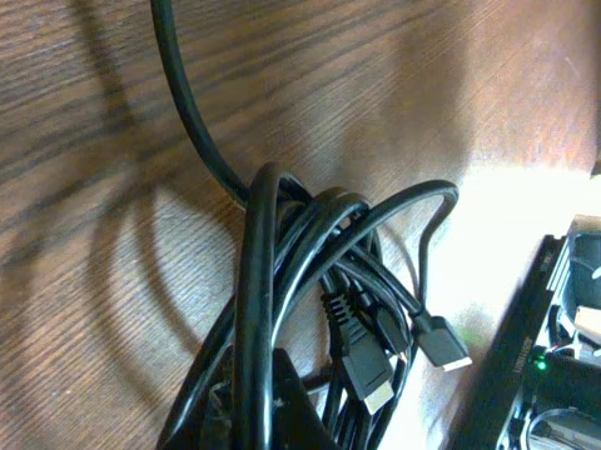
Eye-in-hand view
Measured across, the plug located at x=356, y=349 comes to 0.02 m.
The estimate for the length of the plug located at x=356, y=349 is 0.05 m.
